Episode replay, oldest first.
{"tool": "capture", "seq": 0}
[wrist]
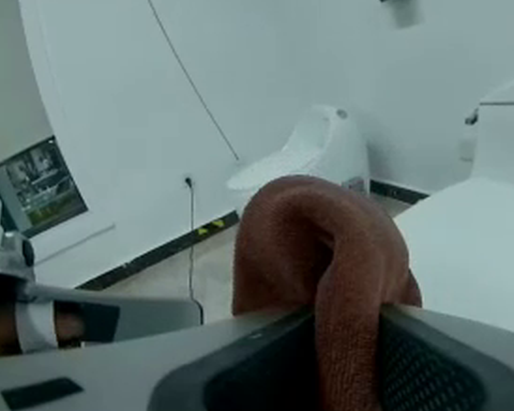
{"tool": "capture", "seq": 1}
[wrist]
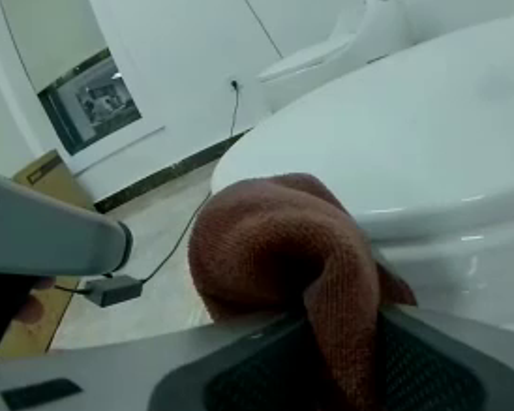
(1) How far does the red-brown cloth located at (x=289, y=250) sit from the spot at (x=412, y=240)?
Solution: 5 cm.
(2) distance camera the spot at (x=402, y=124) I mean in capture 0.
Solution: 114 cm.
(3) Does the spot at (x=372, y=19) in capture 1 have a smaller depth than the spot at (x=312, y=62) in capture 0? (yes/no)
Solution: Yes.
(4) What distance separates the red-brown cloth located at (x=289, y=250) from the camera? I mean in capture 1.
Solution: 10 cm.
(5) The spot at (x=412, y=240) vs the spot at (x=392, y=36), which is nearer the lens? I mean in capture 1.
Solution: The spot at (x=412, y=240).
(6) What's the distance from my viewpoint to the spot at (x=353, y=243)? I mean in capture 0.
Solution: 10 cm.
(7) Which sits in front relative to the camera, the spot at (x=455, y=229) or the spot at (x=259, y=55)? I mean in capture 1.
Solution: The spot at (x=455, y=229).
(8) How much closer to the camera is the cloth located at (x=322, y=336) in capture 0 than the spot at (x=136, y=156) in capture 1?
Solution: 191 cm.
